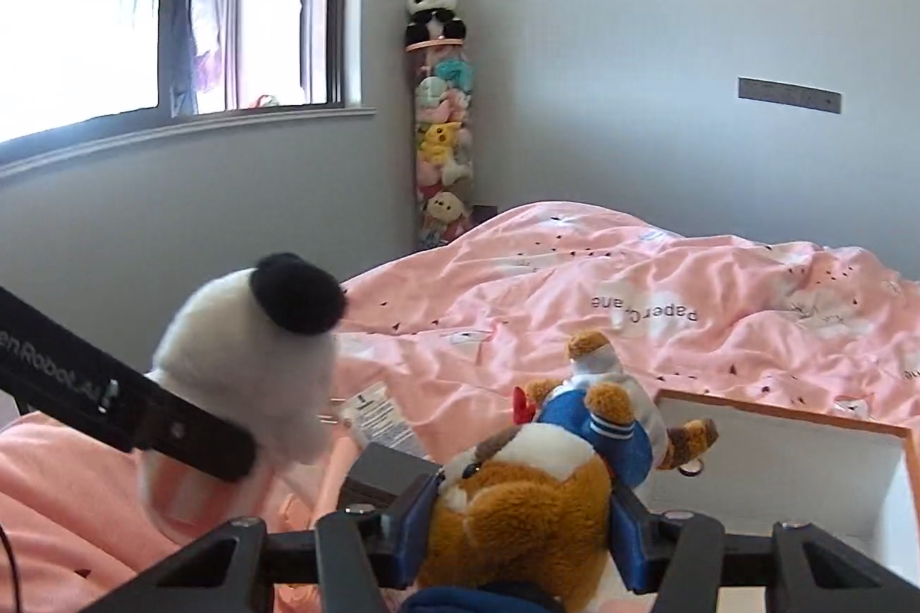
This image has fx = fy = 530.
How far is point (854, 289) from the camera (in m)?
0.89
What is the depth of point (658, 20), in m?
1.84
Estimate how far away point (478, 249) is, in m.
1.05
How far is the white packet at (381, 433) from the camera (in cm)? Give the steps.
Physical size ≈ 4.5 cm
Edges: (364, 445), (405, 419)
Size in the image = √((405 − 364)² + (445 − 419)²) = 49 px
Depth = focal length × physical size ÷ size in the image = 530 × 4.5 ÷ 49 = 48.7 cm
